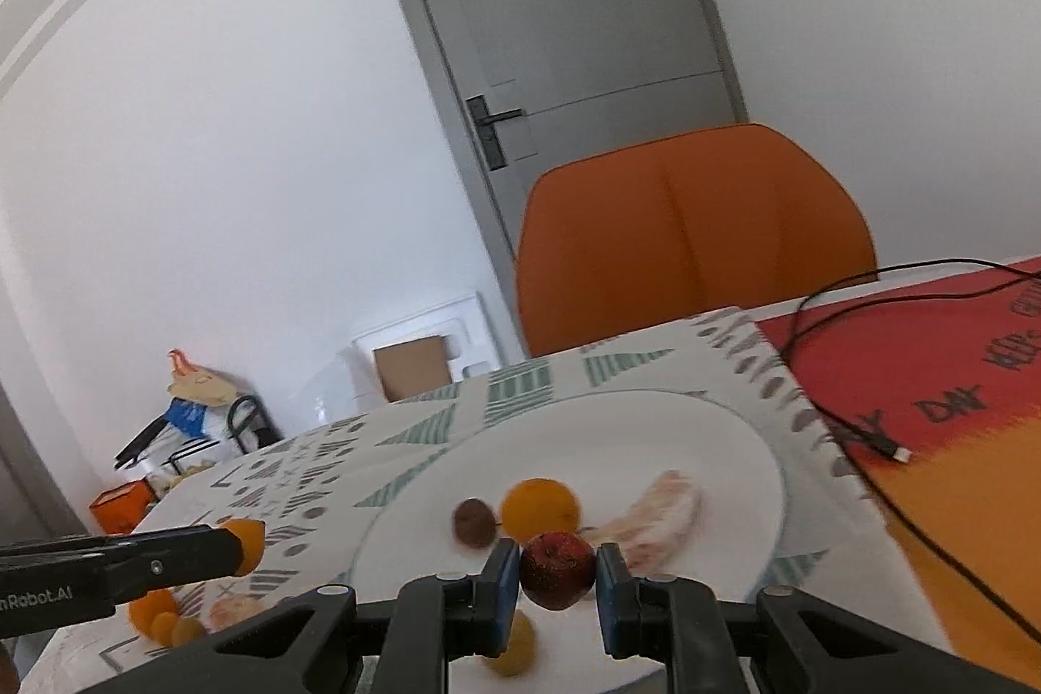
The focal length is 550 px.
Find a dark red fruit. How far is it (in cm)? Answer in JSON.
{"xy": [557, 570], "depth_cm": 12.5}
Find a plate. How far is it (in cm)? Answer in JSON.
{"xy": [728, 451], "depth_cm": 25.5}
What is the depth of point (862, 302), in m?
0.419
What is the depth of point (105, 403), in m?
1.808
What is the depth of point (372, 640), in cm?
8.7
